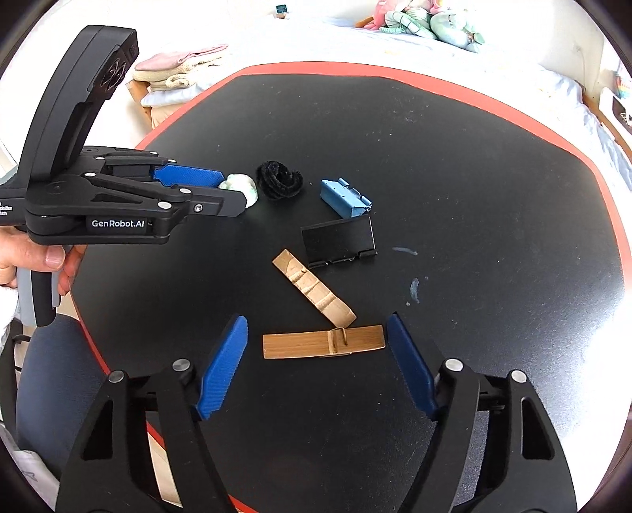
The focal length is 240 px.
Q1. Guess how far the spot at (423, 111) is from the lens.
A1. About 8.6 inches.

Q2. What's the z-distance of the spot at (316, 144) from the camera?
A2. About 8.0 inches.

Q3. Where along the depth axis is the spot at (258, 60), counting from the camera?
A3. About 23.9 inches.

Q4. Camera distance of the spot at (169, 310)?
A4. About 5.6 inches.

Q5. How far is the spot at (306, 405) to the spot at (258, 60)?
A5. About 35.6 inches.

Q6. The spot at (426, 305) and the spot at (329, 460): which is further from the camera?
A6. The spot at (426, 305).

